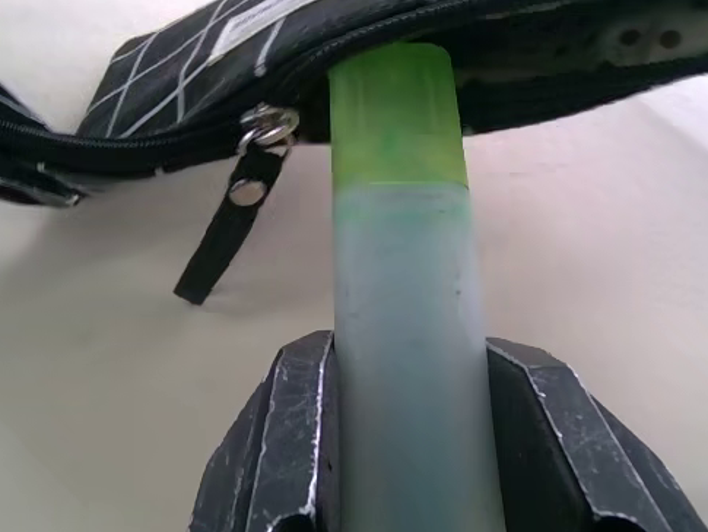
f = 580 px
1. Given the point at [504, 76] and the point at [384, 401], return the one closer to the camera.
A) the point at [504, 76] B) the point at [384, 401]
B) the point at [384, 401]
2. Quick one: the point at [289, 16] nearer the lens than the point at [476, 329]?
A) No B) Yes
A) No
3. Estimate the extra distance from the camera to the point at [247, 85] compared with the point at [498, 370].
A) 9 cm B) 6 cm C) 4 cm D) 2 cm
C) 4 cm
4. What's the camera's distance to the point at [168, 51]?
A) 8 cm B) 17 cm
B) 17 cm
